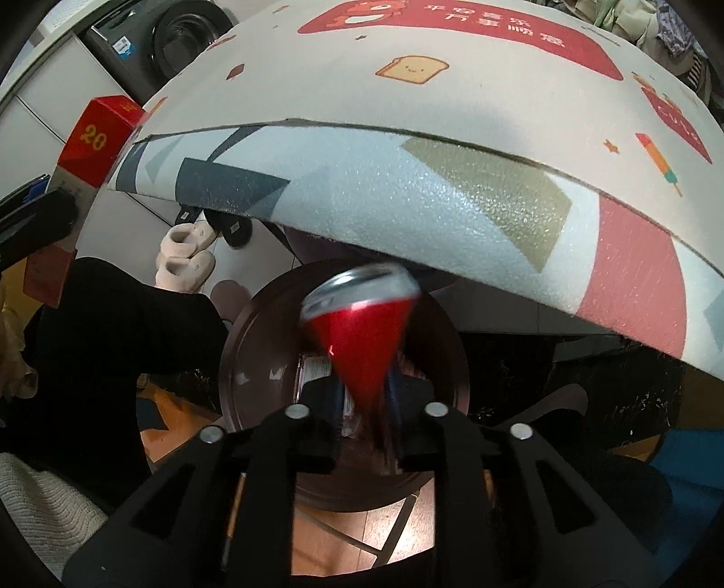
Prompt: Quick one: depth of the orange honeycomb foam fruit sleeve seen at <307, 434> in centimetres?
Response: I can't see the orange honeycomb foam fruit sleeve here.

Prompt: The spot at pixel <156, 445> is less than 30 centimetres from camera, true?
Response: No

Prompt: Where in the image can you see the trash bin?
Response: <235, 358>

Prompt: What distance is there between the crushed red aluminium can seen at <360, 326> and the spot at pixel <456, 246> in centimetres?
Response: About 5.2 centimetres

